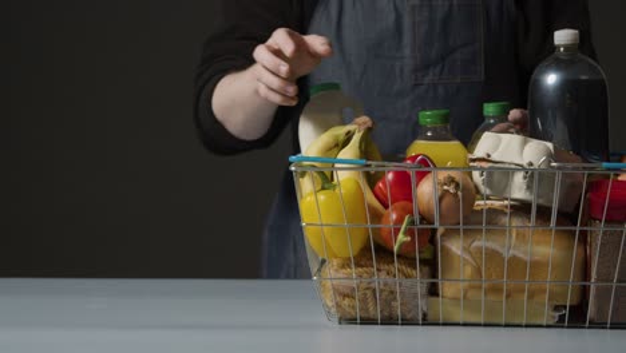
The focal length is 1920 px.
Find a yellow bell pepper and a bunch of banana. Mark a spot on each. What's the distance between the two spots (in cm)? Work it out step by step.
Yellow bell pepper: at (335, 218), depth ~ 228.1 cm
Bunch of banana: at (349, 150), depth ~ 235.9 cm
Offset across the image ~ 8.4 cm
Depth offset = 235.9 - 228.1 = 7.8 cm
Total distance = sqrt(offset across the image**2 + depth offset**2) = sqrt(8.4**2 + 7.8**2) = 11.5 cm
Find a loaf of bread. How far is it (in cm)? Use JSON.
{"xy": [511, 258], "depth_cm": 226.3}
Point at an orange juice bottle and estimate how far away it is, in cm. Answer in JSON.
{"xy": [438, 141], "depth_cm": 239.3}
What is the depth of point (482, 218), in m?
2.27
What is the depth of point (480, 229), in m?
2.26
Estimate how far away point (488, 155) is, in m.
2.27
